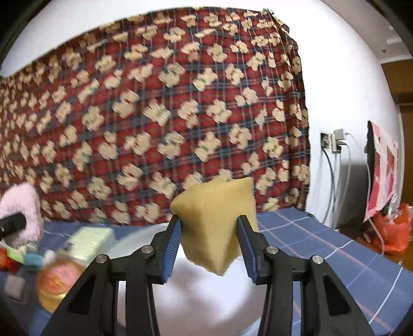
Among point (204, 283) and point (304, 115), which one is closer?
point (204, 283)

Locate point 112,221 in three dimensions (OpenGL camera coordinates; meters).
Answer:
(-0.300, -0.136, -0.422)

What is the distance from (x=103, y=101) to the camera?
0.339 m

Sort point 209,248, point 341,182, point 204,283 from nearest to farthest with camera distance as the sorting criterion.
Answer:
point 209,248
point 204,283
point 341,182

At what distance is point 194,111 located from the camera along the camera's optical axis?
0.420 metres

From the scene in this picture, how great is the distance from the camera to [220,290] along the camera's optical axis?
0.201 metres

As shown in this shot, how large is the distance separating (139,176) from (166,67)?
0.322 m

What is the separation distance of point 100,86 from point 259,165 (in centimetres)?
56.3

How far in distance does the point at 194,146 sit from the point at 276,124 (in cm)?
29.3

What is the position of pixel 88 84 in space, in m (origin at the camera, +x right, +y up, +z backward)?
(-0.383, 0.300, -0.327)

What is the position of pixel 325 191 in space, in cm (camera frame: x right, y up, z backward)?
(53.8, -5.8, -58.2)

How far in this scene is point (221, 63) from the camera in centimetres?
41.5

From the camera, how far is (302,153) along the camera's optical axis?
0.482m

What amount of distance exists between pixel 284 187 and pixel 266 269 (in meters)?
0.523

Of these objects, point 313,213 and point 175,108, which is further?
point 313,213

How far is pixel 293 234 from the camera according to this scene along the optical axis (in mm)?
355

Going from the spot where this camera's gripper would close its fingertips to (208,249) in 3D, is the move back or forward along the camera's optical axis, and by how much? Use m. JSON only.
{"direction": "back", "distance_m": 0.026}

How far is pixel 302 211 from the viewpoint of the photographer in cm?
50.1

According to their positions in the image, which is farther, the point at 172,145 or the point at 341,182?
the point at 341,182

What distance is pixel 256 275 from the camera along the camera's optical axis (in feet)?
0.203

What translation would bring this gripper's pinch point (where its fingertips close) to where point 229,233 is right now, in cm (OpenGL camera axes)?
(1.4, -0.2, 2.2)

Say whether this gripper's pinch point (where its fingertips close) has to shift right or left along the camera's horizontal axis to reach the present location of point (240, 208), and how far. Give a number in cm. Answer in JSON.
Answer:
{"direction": "right", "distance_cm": 2.3}

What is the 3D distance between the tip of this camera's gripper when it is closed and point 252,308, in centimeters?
15.3

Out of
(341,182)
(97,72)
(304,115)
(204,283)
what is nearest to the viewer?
(204,283)

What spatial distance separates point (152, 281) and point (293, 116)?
0.583 meters

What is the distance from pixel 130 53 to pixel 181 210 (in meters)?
0.540

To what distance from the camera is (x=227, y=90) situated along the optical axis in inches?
17.20
